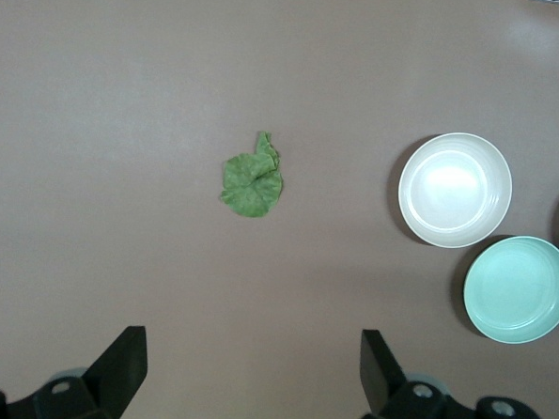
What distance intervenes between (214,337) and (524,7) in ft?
2.581

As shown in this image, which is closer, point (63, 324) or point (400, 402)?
point (400, 402)

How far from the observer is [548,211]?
2.149 feet

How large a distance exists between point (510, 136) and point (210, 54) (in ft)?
1.767

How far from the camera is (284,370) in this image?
2.194 feet

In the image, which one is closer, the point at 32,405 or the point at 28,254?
the point at 32,405

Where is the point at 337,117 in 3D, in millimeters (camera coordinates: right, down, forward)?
(100, -157, 625)

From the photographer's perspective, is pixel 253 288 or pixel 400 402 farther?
pixel 253 288

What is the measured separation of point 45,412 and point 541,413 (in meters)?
0.888

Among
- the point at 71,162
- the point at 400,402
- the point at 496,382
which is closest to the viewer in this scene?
the point at 400,402

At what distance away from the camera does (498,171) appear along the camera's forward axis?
627 mm

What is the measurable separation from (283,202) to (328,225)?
0.089m

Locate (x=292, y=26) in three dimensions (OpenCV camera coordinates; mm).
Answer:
(22, -306, 607)

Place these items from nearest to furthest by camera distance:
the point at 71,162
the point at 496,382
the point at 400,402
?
the point at 400,402 → the point at 71,162 → the point at 496,382

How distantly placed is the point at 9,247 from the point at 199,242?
0.332 m

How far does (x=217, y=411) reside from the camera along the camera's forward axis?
2.207ft

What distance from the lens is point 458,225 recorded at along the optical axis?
0.643 meters

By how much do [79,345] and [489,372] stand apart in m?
0.761

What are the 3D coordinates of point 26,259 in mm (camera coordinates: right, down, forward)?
(-444, 89, 632)

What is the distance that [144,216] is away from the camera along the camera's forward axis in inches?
24.84

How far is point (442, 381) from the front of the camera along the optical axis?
68.2cm

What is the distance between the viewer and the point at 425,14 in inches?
24.12

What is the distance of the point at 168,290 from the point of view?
646 mm
